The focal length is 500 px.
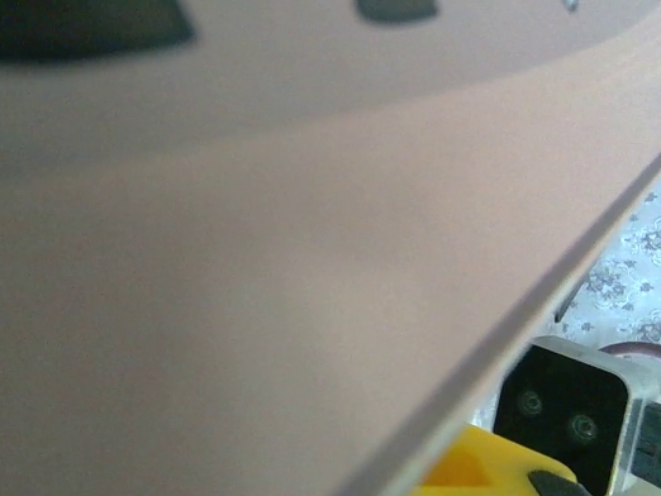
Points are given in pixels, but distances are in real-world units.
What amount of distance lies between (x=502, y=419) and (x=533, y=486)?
0.428 feet

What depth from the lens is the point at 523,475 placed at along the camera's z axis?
6.2cm

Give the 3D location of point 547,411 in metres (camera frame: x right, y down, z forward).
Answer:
(0.073, 0.055, 0.169)

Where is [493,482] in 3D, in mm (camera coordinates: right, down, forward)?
(20, 30, 63)

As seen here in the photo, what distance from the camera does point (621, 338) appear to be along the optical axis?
64.2 cm

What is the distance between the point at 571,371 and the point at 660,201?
58.9 centimetres

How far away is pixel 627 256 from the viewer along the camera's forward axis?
0.646 m

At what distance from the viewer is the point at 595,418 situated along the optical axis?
0.517ft

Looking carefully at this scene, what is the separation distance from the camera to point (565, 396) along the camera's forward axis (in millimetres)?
165

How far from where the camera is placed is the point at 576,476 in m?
0.160

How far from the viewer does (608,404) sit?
155mm

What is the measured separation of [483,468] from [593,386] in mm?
111

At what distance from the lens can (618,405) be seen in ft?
0.500

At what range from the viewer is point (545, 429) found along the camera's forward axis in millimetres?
169

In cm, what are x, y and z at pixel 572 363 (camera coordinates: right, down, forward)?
(7.9, 3.8, 16.4)
